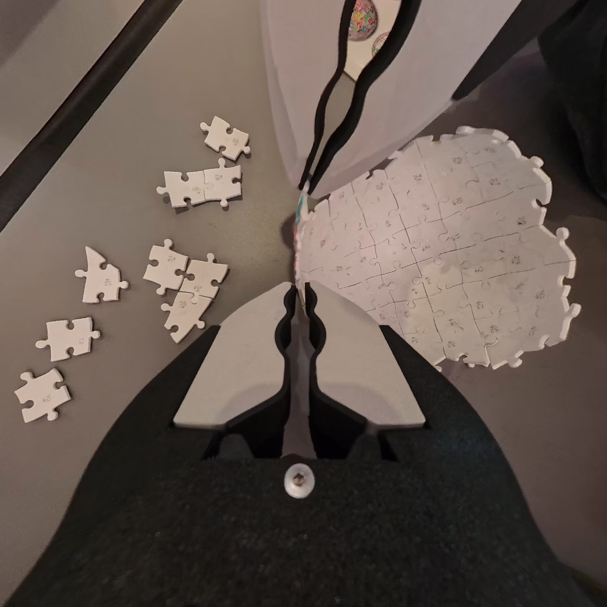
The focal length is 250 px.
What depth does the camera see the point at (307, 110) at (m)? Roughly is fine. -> It's roughly 0.08 metres from the lens.
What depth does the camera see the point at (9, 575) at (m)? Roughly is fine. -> It's roughly 0.17 metres from the lens.
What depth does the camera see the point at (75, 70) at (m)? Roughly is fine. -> It's roughly 0.20 metres from the lens.
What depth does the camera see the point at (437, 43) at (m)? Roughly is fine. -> It's roughly 0.07 metres from the lens.
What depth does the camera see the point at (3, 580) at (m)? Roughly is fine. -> It's roughly 0.17 metres from the lens.
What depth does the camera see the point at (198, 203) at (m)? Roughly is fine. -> It's roughly 0.20 metres from the lens.
